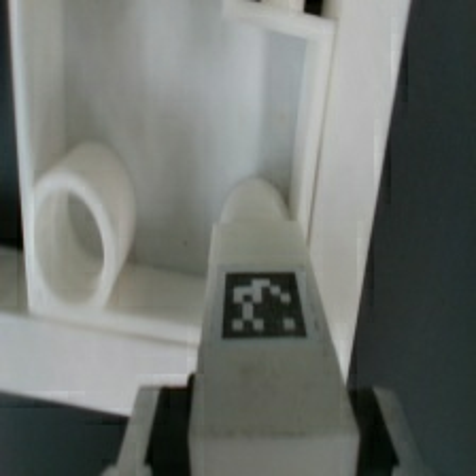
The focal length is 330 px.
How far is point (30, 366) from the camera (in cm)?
13.6
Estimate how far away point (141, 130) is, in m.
0.142
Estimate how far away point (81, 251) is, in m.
0.148
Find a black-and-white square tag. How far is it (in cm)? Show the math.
Pixel: (256, 304)
Edges: (224, 304), (300, 304)
Apparent size = 300 − 224 = 76 px
Physical size ≈ 1.9 cm
Depth = focal length × physical size / apparent size = 330 × 1.9 / 76 = 8.2 cm
